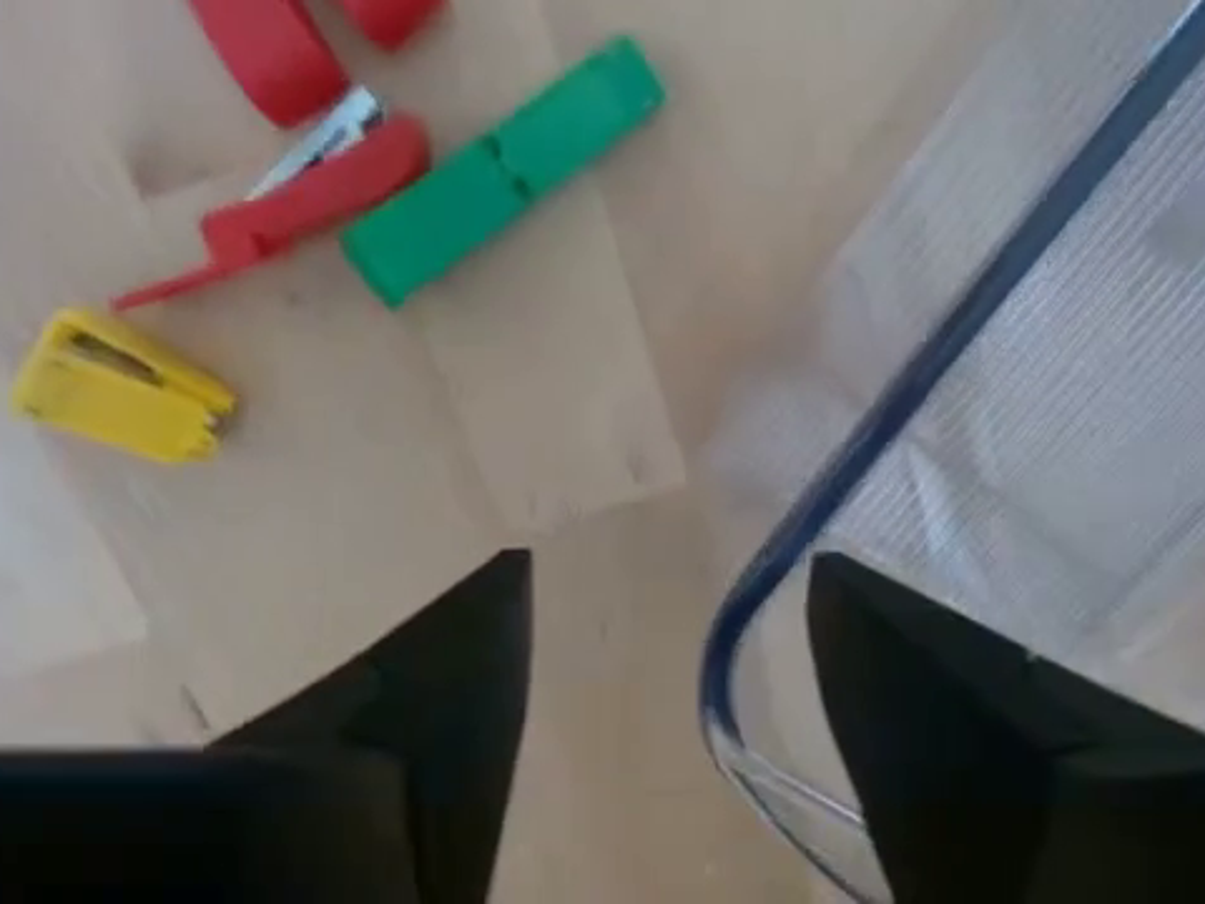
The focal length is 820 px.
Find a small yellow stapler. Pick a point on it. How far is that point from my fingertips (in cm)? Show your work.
Where the fingertips would meet: at (682, 592), depth ~ 10.9 cm
Small yellow stapler: at (106, 385), depth ~ 16.8 cm
Ahead = object depth - fingertip depth = 16.8 - 10.9 = 5.9 cm
Right of the fingertips ~ -11.3 cm
Down from the fingertips ~ -3.3 cm
Distance = sqrt(ahead**2 + right**2 + down**2) = sqrt(5.9**2 + (-11.3)**2 + (-3.3)**2) = 13.2 cm
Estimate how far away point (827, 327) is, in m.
0.19
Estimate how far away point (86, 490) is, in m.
0.20
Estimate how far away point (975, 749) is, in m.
0.07
